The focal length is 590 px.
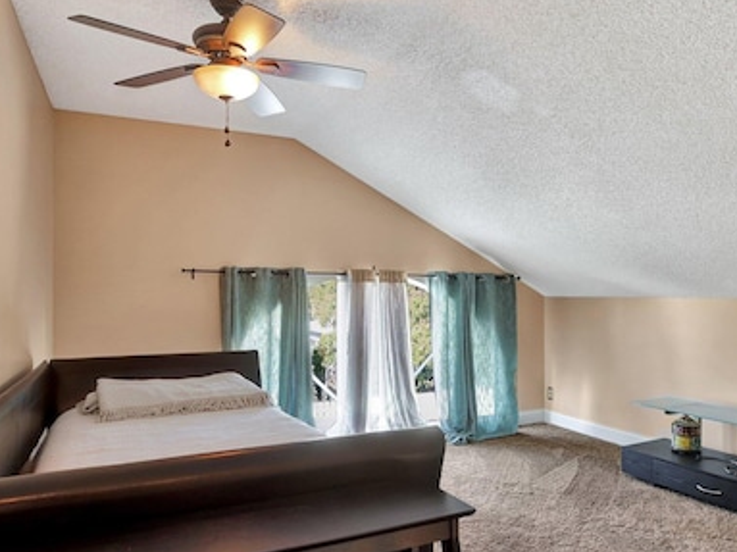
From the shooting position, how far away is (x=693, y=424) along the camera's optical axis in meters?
3.77

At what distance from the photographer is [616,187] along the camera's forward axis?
3.12 meters

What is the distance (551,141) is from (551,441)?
2.98 metres

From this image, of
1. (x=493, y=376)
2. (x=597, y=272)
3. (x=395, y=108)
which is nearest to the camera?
(x=395, y=108)

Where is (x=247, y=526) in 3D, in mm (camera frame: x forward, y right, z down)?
(1299, -263, 553)

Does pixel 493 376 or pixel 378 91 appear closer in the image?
pixel 378 91

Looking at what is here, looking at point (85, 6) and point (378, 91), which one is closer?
point (85, 6)

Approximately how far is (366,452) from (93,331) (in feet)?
10.7

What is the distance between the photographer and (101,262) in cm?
426

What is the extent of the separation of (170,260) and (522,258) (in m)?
2.79

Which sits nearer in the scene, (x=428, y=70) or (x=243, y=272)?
(x=428, y=70)

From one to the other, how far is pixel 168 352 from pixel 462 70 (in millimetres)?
2870

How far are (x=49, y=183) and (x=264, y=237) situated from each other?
1.44 meters

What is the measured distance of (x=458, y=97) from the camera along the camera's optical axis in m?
3.03

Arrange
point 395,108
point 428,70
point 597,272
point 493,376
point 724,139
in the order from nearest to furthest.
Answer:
point 724,139
point 428,70
point 395,108
point 597,272
point 493,376

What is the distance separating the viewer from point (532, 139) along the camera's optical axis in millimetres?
3082

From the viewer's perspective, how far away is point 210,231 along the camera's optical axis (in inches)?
178

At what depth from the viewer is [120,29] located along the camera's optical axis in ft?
6.69

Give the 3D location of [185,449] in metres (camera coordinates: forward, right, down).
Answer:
(2.26, -0.68, 0.66)

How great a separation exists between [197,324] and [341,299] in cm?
116

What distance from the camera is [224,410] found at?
9.90 ft

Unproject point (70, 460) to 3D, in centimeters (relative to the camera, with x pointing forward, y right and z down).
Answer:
(213, -103, 65)

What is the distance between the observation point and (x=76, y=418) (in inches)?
117
